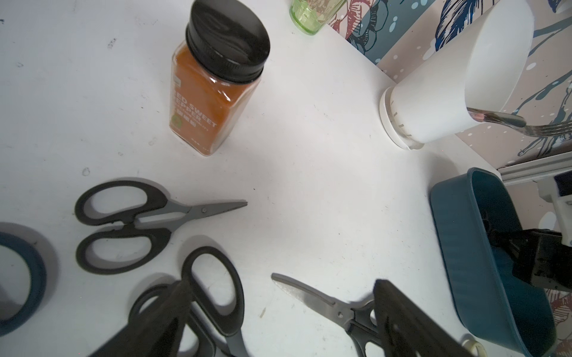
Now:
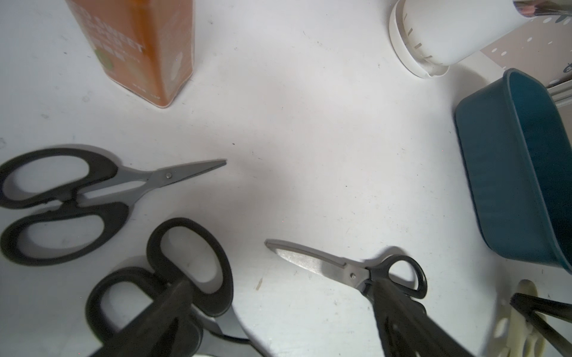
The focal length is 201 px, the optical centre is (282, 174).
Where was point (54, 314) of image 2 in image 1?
[101, 317]
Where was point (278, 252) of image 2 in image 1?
[280, 285]
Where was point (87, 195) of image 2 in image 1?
[141, 219]
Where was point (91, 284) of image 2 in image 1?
[132, 295]
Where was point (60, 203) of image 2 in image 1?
[122, 224]
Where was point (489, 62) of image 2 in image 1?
[458, 140]
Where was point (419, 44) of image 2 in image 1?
[402, 124]
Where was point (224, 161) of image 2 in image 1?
[246, 203]
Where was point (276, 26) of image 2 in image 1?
[294, 99]
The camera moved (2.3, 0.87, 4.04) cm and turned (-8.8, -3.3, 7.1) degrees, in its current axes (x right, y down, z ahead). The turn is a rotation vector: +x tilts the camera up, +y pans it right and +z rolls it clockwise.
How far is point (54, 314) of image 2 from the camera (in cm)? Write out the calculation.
In image 1: (101, 317)
Lens distortion: small, but non-square pixels can throw off triangulation
Estimated depth ≈ 10.4 cm
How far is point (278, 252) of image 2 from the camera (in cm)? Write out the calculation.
In image 1: (280, 285)
Lens distortion: small, but non-square pixels can throw off triangulation
Estimated depth ≈ 15.7 cm
